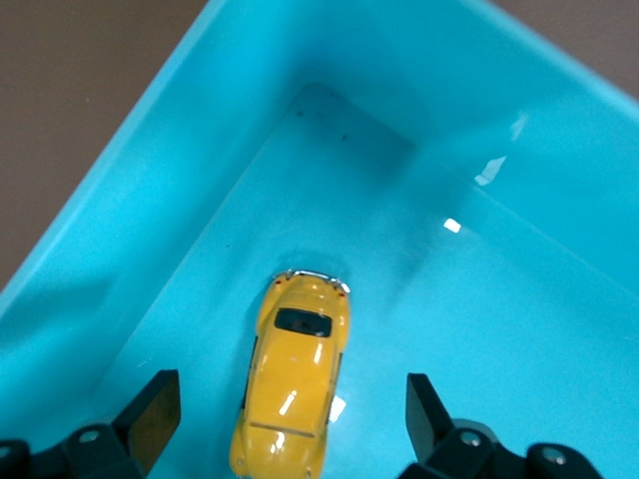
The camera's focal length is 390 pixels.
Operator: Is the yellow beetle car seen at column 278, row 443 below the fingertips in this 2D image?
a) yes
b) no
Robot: a
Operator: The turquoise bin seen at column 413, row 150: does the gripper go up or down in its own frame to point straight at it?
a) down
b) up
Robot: b
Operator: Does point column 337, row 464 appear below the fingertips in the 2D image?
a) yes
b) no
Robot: a
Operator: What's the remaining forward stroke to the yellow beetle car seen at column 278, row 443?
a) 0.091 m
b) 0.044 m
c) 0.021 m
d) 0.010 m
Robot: d
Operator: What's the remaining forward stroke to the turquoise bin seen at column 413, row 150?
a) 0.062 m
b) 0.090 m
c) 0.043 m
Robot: a
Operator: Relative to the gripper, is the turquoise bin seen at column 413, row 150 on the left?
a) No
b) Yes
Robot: a
